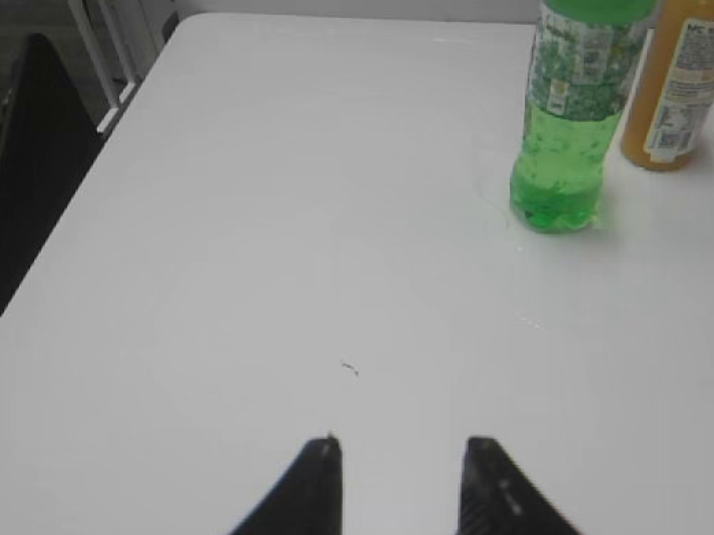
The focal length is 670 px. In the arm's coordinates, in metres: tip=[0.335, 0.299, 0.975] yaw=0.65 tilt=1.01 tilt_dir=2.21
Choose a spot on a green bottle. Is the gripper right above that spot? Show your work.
Green bottle: pixel (569, 117)
Where the gripper would land: below the image
Gap right in the image ~ 0.103 m
Gap up in the image ~ 0.277 m
Image right, in the arm's axes = (cos(yaw), sin(yaw)) = (cos(0.65), sin(0.65)) = (0.796, 0.605)
Image up, in the arm's axes = (-sin(yaw), cos(yaw)) = (-0.605, 0.796)
Move = gap right * image right + gap up * image up = 0.103 * (0.796, 0.605) + 0.277 * (-0.605, 0.796) = (-0.086, 0.283) m
Goal = tip + move = (0.335, 0.299) + (-0.086, 0.283) = (0.249, 0.582) m
Length of the move = sqrt((-0.086)**2 + 0.283**2) = 0.296 m
Lined up (within 0.02 m)? 0.296 >= 0.02, so no
